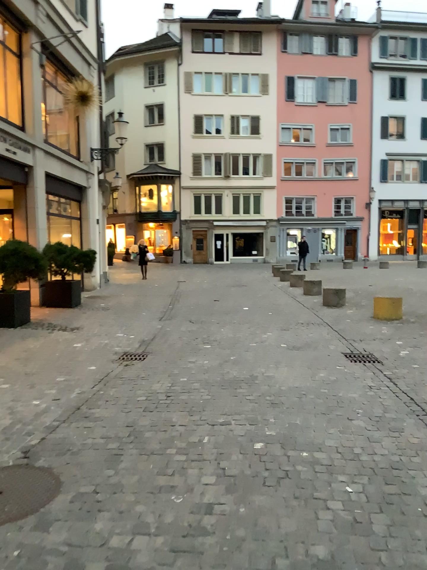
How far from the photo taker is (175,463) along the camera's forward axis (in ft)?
10.1

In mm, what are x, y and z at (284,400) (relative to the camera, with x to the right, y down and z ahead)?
(656, 1110, 4324)

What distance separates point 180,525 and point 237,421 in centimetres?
151

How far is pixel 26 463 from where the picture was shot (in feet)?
10.5

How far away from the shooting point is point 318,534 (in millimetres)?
2268

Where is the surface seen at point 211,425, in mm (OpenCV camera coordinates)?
(-10, 1155, 3748)

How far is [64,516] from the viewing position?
2508mm

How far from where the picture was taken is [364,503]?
8.37 feet

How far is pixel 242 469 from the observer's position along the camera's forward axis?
2.96 metres

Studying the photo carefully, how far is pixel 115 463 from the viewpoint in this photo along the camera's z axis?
3123 millimetres

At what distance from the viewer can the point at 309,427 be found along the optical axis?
3670 mm

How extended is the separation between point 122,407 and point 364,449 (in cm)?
210

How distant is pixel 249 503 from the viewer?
8.41 ft

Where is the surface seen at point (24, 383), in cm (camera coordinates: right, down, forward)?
(-197, 109, 497)
